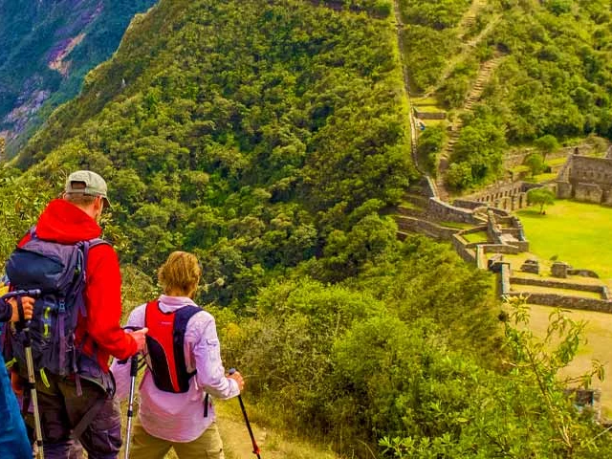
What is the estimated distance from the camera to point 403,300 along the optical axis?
2544cm

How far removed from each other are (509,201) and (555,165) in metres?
8.30

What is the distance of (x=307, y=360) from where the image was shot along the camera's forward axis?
36.1 feet

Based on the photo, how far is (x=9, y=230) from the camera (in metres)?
6.81

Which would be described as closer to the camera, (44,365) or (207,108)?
(44,365)

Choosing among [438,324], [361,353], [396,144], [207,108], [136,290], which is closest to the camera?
[136,290]

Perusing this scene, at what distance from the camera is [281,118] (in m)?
52.8

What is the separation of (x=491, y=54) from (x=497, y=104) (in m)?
7.05

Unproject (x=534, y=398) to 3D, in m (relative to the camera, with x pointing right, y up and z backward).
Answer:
(1.29, -0.99, -6.35)

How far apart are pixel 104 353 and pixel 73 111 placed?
61313 mm

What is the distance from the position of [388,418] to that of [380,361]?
0.88 metres

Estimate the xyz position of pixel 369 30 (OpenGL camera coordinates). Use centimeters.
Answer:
(327, 1095, -5753)

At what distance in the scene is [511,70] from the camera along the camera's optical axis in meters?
53.5

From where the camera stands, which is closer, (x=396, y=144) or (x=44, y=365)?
(x=44, y=365)

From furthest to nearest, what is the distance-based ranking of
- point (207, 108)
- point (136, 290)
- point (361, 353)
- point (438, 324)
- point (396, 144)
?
point (207, 108) > point (396, 144) > point (438, 324) > point (361, 353) > point (136, 290)

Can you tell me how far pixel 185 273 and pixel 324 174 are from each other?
4136cm

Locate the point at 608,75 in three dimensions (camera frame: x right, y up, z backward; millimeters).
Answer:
(15080, 7953, -56669)

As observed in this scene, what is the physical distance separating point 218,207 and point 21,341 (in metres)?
42.8

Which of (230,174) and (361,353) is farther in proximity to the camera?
(230,174)

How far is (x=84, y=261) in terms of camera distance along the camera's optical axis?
3089 millimetres

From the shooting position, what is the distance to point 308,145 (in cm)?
4920

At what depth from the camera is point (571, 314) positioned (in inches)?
1048

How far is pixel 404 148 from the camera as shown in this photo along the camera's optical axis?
42.8 metres
